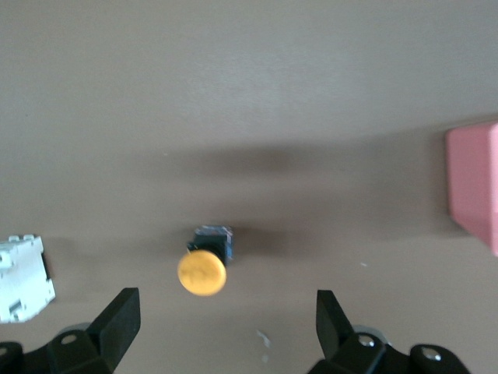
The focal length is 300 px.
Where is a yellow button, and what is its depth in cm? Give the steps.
Location: (201, 270)
Edges: (184, 255), (218, 290)
Size in pixels = sqrt((218 - 184)^2 + (290 - 255)^2) = 49 px
True size ≈ 4.0 cm
Distance from the camera = focal length * true size / size in pixels = 300 * 4.0 / 49 = 24.5 cm
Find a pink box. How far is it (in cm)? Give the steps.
Location: (471, 144)
Edges: (471, 125), (471, 233)
Size in pixels = 233 - 125 = 108 px
True size ≈ 9.5 cm
Distance from the camera = focal length * true size / size in pixels = 300 * 9.5 / 108 = 26.4 cm
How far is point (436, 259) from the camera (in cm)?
31.7
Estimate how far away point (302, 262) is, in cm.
32.5
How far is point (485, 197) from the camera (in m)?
0.241
